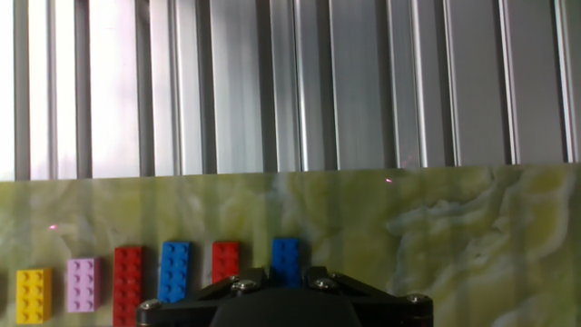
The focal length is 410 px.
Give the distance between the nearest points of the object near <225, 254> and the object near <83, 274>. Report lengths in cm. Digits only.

6.9

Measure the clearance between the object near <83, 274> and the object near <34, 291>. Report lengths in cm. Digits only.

1.2

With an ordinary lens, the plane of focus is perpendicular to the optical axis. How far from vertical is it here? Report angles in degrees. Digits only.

86

